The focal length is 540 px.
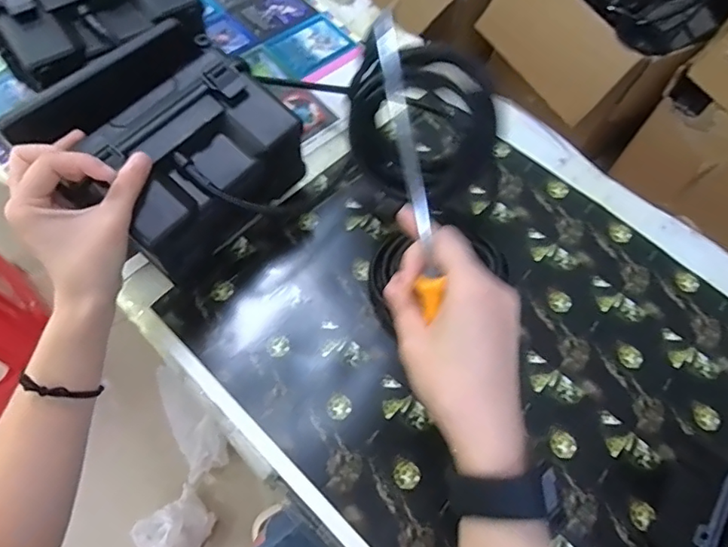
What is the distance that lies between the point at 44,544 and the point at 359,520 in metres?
0.224

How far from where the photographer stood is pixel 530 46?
1.280 m

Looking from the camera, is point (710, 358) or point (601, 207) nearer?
point (710, 358)

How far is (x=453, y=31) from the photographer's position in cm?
135.5

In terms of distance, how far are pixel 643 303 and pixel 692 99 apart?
0.889 meters

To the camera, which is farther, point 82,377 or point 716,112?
point 716,112

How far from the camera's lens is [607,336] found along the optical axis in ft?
1.537

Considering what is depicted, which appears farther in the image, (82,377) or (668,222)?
(668,222)

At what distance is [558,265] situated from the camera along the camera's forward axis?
0.500 metres

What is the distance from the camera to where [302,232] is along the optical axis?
1.641 ft

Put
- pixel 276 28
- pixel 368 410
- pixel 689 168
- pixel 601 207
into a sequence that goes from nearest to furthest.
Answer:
pixel 368 410, pixel 601 207, pixel 276 28, pixel 689 168

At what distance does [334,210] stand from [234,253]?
0.103 metres

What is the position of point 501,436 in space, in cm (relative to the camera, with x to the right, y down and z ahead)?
(7.1, 8.5, 27.9)

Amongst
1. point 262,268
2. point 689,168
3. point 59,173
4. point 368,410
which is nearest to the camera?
point 59,173

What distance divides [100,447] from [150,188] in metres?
0.784

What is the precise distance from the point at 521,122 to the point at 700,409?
1.052 ft

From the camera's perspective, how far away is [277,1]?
626 mm

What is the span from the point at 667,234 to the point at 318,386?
366 mm

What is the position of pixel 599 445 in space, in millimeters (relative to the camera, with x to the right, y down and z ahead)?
(185, 135, 423)

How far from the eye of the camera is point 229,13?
0.606 metres

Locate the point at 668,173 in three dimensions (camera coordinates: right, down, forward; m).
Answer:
(0.700, -0.230, 1.240)

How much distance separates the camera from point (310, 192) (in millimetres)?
516

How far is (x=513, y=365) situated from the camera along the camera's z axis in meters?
0.295
